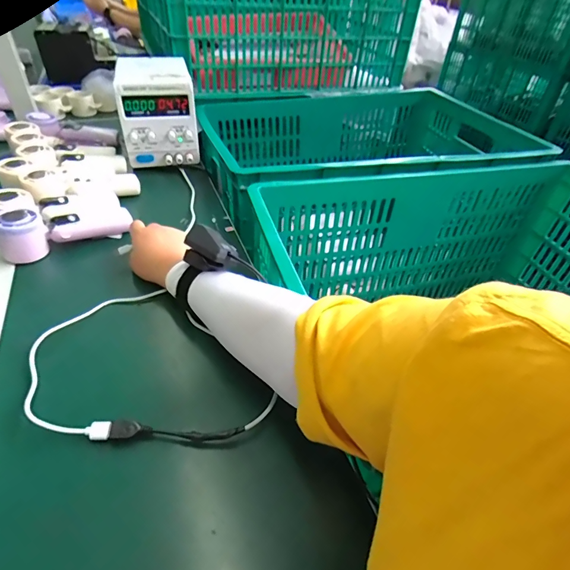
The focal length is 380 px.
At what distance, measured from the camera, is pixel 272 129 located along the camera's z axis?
1023 millimetres

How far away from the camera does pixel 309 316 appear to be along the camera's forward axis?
0.895 feet

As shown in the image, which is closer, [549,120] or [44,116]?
[44,116]

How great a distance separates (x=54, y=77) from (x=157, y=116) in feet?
1.826

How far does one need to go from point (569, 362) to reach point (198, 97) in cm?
100.7

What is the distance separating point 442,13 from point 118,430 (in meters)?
2.847

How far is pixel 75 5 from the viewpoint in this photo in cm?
208.4

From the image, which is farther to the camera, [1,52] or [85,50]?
[85,50]

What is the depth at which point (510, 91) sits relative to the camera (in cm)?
186.9

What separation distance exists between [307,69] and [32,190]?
755mm

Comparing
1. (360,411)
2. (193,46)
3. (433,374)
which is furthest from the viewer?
(193,46)

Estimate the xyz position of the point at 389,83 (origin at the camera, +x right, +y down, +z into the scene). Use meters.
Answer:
(0.306, -0.589, 1.115)

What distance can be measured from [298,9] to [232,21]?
6.57 inches

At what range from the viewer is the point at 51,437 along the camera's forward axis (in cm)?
32.4

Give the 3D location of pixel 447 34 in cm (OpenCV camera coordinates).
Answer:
(96.0, -147.4, 224.8)

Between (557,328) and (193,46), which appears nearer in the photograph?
(557,328)

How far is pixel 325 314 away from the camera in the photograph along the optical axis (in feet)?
0.902

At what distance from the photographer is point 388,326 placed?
227 millimetres

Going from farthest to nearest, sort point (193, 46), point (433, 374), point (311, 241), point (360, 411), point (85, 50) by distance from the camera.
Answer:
point (85, 50) > point (193, 46) > point (311, 241) > point (360, 411) > point (433, 374)

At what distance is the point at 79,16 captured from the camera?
6.495 ft

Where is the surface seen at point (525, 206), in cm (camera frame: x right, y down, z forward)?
(49.8, -16.3, 79.2)

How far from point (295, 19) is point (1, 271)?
2.818 feet

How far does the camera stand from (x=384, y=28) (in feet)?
3.401
